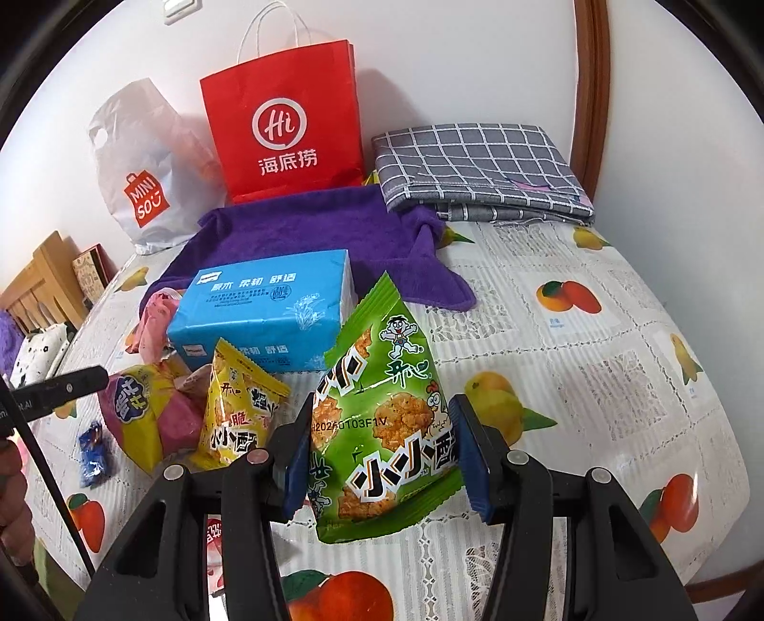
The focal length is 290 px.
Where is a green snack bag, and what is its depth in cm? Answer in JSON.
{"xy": [383, 438], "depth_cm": 8.7}
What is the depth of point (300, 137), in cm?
35.5
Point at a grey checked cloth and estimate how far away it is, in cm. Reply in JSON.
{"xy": [476, 171], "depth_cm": 39.2}
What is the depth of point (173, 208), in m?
0.368
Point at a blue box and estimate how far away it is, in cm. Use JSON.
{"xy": [282, 311], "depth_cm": 19.6}
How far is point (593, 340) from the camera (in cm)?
23.0
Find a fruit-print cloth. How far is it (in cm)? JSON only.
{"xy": [603, 374], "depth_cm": 20.4}
